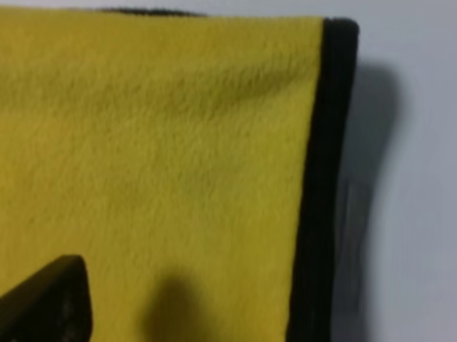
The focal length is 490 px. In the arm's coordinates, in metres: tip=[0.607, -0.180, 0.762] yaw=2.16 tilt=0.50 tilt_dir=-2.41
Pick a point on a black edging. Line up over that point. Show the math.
Black edging: pixel (308, 340)
Going straight down, the gripper lands at: (283, 282)
Offset right in the picture ≈ 0.006 m
Offset up in the picture ≈ -0.015 m
Picture right, in the arm's axes = (cos(yaw), sin(yaw)) = (cos(2.16), sin(2.16)) = (-0.556, 0.831)
Picture up, in the arm's axes = (-sin(yaw), cos(yaw)) = (-0.831, -0.556)
Move = offset right × picture right + offset up × picture up = 0.006 × (-0.556, 0.831) + (-0.015) × (-0.831, -0.556) = (0.009, 0.013) m
Target = tip + move = (0.607, -0.180) + (0.009, 0.013) = (0.616, -0.167) m
Distance to move = √(0.009² + 0.013²) = 0.016 m
Lined up before the move (within 0.02 m)? 0.016 < 0.02, so yes
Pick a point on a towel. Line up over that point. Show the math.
Towel: pixel (170, 144)
Going straight down, the gripper lands at: (283, 282)
Offset right in the picture ≈ -0.034 m
Offset up in the picture ≈ 0.039 m
Picture right, in the arm's axes = (cos(yaw), sin(yaw)) = (cos(2.16), sin(2.16)) = (-0.556, 0.831)
Picture up, in the arm's axes = (-sin(yaw), cos(yaw)) = (-0.831, -0.556)
Move = offset right × picture right + offset up × picture up = -0.034 × (-0.556, 0.831) + 0.039 × (-0.831, -0.556) = (-0.014, -0.050) m
Target = tip + move = (0.607, -0.180) + (-0.014, -0.050) = (0.593, -0.230) m
Distance to move = √((-0.014)² + (-0.050)²) = 0.052 m
Lined up before the move (within 0.02 m)? 0.052 ≥ 0.02, so no
